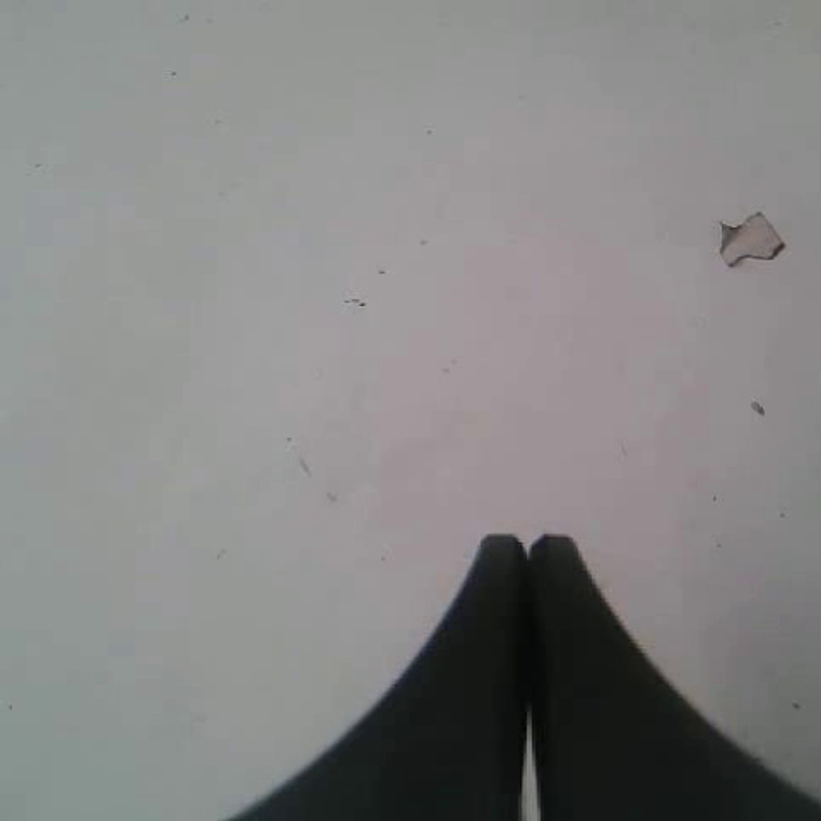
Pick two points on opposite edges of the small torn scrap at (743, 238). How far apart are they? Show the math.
Physical size ≈ 1.8 cm
Endpoints: (721, 243), (776, 233)
Size in the image = sqrt((776 - 721)^2 + (243 - 233)^2) = 56 px
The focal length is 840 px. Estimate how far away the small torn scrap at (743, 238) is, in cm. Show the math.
Distance from the camera = focal length * physical size / size in the image = 840 * 1.8 / 56 = 27.0 cm
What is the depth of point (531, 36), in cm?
38.0
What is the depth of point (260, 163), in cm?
36.1
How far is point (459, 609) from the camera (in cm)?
9.4
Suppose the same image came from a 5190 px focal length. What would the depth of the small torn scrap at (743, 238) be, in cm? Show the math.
Distance from the camera = focal length * physical size / size in the image = 5190 * 1.8 / 56 = 166.8 cm
